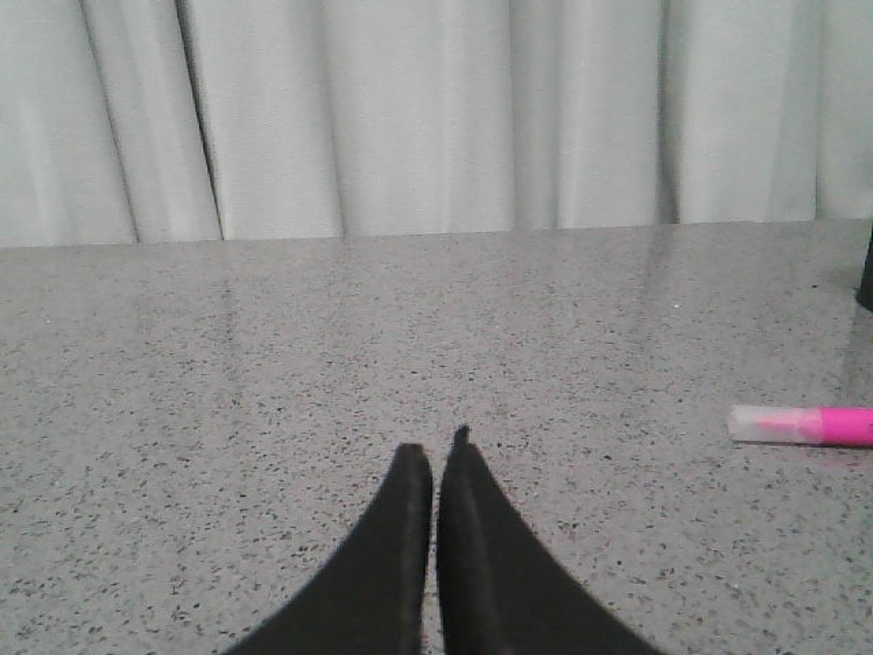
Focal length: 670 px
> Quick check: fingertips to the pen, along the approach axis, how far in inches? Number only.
5.9
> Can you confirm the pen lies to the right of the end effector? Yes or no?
yes
